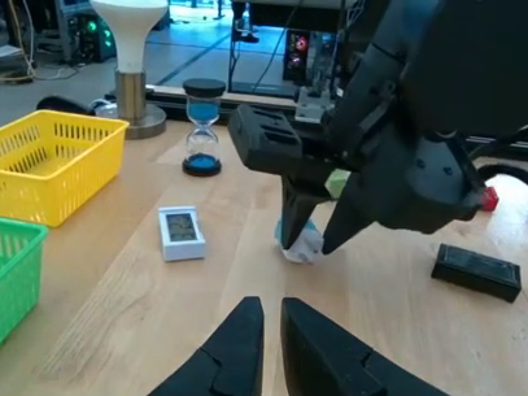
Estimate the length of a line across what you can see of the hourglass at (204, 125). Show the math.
Actual size ≈ 10.2 cm
Endpoints: (204, 79), (204, 175)
Size in pixels = 175 − 79 = 96 px
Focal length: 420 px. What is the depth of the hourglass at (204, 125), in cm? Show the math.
Distance from the camera = focal length × actual size / size in pixels = 420 × 10.2 / 96 = 44.6 cm
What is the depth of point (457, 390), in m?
0.253
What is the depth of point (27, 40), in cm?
363.0
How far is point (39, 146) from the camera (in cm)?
46.8
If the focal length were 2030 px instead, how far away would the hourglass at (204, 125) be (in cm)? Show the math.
Distance from the camera = focal length × actual size / size in pixels = 2030 × 10.2 / 96 = 215.7 cm
